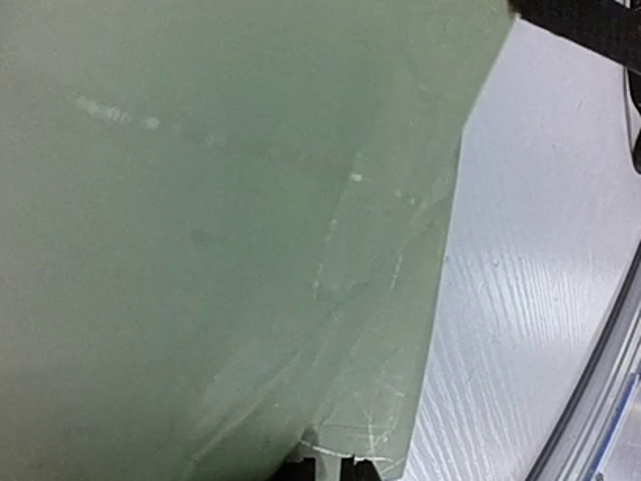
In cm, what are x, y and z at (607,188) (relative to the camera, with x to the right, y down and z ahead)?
(15.3, -2.6, 25.4)

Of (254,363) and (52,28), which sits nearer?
(52,28)

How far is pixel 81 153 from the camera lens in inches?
2.71

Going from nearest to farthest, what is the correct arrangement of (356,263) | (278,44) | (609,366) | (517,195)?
(278,44) → (356,263) → (517,195) → (609,366)

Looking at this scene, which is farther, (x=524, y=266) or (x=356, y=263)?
(x=524, y=266)

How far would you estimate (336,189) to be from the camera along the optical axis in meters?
0.10

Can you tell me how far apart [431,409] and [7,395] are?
0.12 meters

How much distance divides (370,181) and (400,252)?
0.077ft

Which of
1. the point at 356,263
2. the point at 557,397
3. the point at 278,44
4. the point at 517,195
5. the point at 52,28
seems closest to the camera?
the point at 52,28

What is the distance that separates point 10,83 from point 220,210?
0.04 metres

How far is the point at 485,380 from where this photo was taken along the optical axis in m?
0.18

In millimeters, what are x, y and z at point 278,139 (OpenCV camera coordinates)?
(-7, -17, 91)

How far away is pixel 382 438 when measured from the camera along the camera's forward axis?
5.38 inches

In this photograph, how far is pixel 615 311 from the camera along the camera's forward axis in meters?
0.30

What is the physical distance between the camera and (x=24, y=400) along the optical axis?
70mm

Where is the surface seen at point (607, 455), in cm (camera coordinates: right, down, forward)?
(18.9, 14.5, 29.9)

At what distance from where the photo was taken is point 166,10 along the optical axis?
0.07m

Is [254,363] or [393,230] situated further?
[393,230]

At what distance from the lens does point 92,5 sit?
0.07 m

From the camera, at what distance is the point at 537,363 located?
0.21m

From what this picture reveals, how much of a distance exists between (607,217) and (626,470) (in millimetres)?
306

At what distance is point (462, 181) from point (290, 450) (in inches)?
3.40

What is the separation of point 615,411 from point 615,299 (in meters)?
0.08
